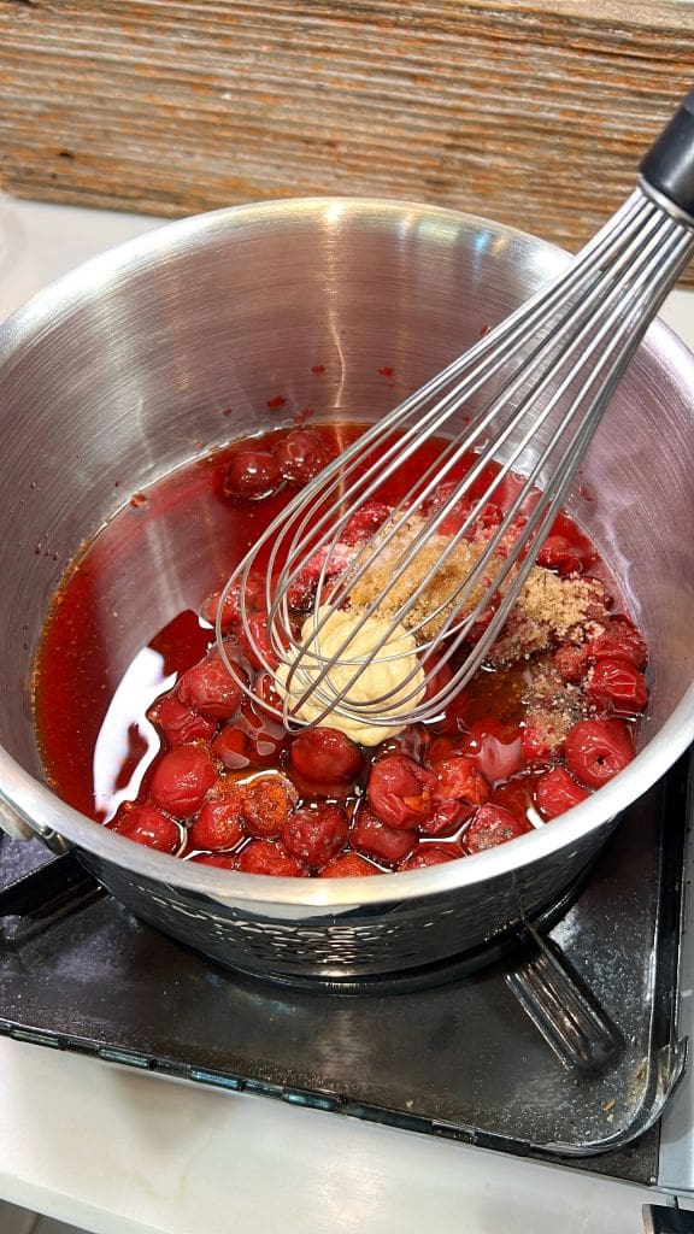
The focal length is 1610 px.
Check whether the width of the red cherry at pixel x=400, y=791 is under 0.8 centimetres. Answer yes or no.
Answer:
No
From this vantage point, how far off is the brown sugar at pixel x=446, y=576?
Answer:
Approximately 52.1 centimetres
